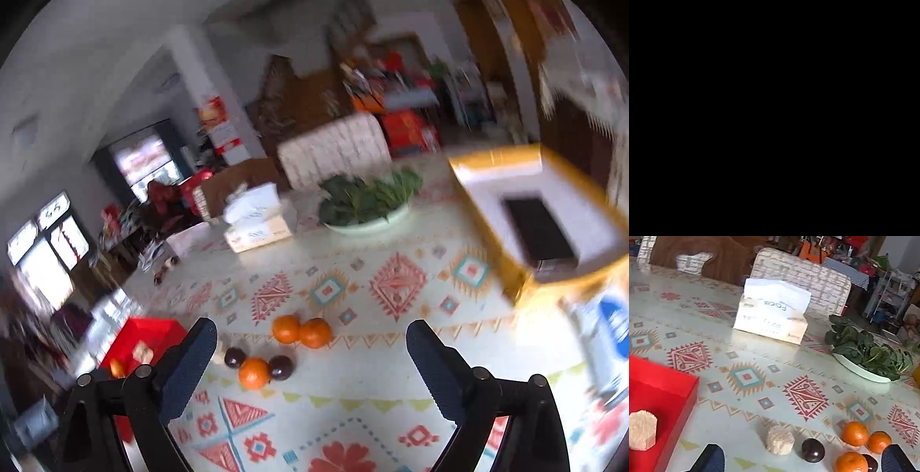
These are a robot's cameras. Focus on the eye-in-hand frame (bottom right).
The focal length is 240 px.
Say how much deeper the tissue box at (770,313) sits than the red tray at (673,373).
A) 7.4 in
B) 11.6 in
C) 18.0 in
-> A
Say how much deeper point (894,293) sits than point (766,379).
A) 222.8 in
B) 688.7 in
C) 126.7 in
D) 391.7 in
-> C
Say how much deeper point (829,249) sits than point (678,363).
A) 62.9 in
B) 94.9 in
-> B
